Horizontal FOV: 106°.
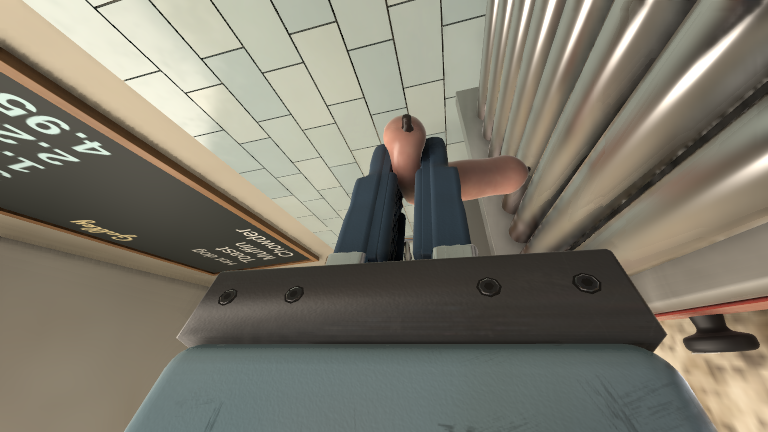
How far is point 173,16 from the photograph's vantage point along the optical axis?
420 mm

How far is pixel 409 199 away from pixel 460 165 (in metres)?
0.047

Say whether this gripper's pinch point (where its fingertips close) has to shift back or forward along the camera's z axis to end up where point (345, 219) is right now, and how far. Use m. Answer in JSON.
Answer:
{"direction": "back", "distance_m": 0.048}

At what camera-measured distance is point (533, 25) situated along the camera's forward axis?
7.03 inches

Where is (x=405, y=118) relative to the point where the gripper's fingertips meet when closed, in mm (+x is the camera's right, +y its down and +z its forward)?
(-6, -12, -37)

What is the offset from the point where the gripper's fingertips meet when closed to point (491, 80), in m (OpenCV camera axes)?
(0.093, -0.110, 0.144)

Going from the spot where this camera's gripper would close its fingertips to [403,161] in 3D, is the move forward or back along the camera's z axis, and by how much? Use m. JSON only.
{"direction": "back", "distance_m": 0.032}

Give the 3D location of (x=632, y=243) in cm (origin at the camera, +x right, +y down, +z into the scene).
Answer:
(10.3, 1.1, 12.2)

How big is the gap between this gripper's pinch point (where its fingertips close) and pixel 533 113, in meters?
0.109

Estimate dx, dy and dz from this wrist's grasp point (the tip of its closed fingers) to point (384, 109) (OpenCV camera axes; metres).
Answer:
(-0.013, -0.196, 0.461)

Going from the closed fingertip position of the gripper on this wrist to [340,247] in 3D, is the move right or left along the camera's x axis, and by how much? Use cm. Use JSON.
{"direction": "left", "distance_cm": 2.8}

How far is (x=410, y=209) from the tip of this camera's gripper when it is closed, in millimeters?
910

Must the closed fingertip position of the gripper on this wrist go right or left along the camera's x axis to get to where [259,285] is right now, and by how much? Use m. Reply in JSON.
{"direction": "left", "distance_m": 0.045}

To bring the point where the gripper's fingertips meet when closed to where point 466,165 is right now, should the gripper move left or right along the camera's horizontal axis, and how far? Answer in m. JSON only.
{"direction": "right", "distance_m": 0.034}

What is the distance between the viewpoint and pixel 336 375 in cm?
5.1

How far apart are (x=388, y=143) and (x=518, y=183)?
9.8 cm

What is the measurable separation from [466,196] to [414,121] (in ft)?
0.228

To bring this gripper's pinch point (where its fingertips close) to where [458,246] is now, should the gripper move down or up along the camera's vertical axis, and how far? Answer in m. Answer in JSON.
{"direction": "down", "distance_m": 0.034}

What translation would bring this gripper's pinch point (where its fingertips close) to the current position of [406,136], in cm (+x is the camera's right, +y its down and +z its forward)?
(-0.5, -0.6, -3.3)

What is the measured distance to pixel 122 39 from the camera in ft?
1.455
